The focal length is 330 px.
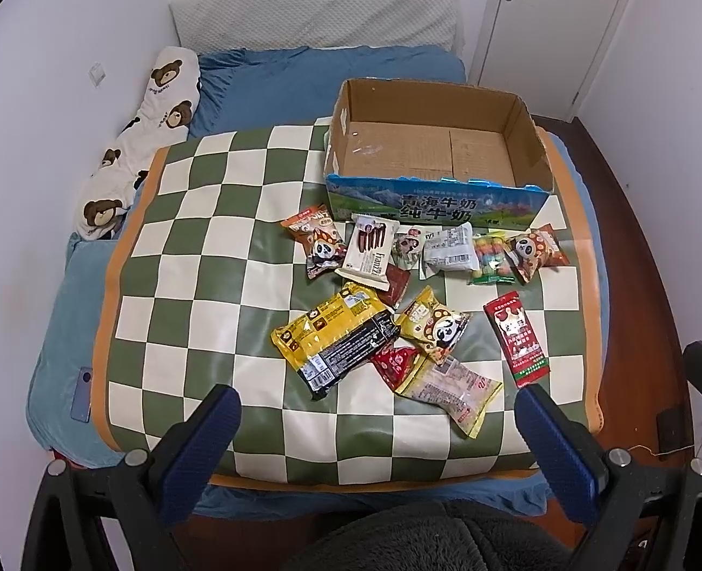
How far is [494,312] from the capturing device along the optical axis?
46.7 cm

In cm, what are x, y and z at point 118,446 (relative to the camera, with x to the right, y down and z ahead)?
(-43.5, 29.0, 44.1)

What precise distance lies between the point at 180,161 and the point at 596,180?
243.6cm

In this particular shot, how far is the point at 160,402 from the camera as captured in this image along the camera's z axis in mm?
443

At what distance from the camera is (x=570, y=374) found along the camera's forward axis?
0.434 meters

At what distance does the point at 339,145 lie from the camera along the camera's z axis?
1.792 feet

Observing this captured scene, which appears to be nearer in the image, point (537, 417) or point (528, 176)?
point (537, 417)

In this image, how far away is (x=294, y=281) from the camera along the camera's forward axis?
530 mm

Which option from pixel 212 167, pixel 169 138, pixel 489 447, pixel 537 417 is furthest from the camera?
pixel 169 138

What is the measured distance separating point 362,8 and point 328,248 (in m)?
1.719

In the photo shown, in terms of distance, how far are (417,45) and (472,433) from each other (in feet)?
6.797

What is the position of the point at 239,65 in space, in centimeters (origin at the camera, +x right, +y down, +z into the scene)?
(-64.7, -121.8, 147.0)

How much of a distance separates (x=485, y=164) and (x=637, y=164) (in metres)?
1.878

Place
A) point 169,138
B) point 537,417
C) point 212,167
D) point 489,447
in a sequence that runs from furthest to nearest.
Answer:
1. point 169,138
2. point 212,167
3. point 489,447
4. point 537,417

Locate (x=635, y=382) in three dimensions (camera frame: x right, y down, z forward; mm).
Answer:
(1432, 503, 1156)

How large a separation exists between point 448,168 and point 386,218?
0.177 meters

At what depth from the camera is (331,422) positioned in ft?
1.458

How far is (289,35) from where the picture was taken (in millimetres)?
1461

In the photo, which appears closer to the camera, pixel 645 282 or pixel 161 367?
pixel 161 367

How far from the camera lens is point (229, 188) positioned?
58.0cm

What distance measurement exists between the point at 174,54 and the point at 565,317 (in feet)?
6.549

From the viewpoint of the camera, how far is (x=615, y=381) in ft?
3.854

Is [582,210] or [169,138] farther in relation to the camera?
[169,138]
